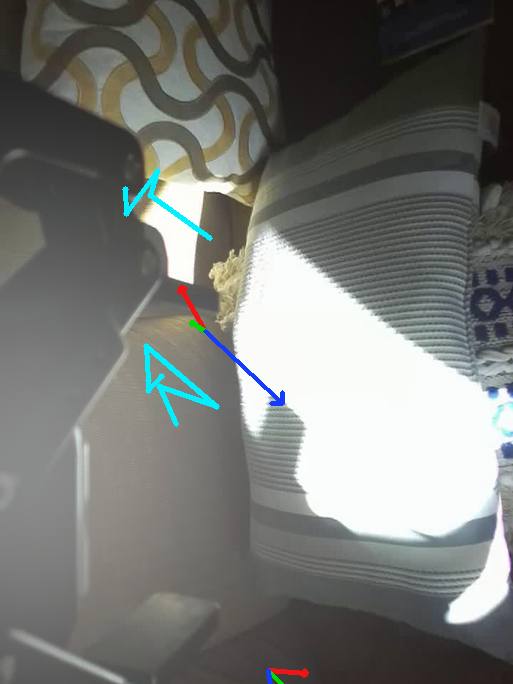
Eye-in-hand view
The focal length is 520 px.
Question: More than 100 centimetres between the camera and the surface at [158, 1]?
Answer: No.

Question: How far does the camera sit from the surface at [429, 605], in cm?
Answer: 52.2

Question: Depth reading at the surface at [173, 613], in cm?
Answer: 14.7

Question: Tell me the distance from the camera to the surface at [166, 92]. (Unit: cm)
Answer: 64.5

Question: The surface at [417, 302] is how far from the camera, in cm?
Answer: 51.9

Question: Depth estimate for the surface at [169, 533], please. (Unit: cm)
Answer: 73.0

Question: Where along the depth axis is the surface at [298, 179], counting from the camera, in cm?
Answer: 64.7

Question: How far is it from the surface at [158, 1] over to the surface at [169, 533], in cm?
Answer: 68.3

